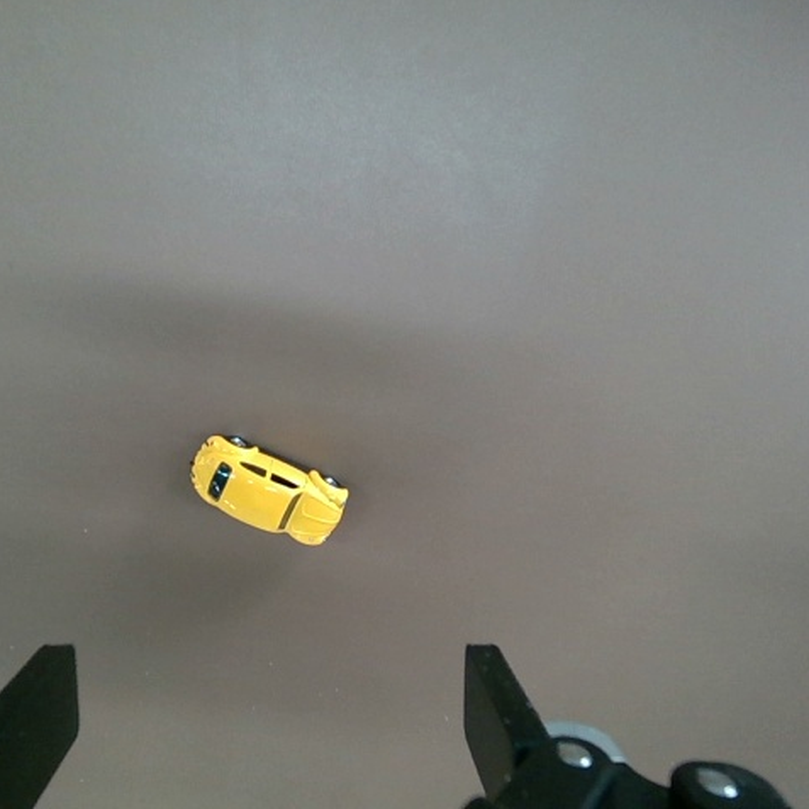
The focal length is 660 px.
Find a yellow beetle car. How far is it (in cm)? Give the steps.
Pixel: (258, 487)
Endpoints: (195, 459), (338, 521)
Span in the image = sqrt((338 - 195)**2 + (521 - 459)**2) = 156 px
True span ~ 10.4 cm
Distance from the camera = focal length * true span / span in the image = 660 * 10.4 / 156 = 44.0 cm
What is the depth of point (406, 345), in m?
0.431
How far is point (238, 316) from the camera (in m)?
0.425
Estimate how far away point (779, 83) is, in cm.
38.8
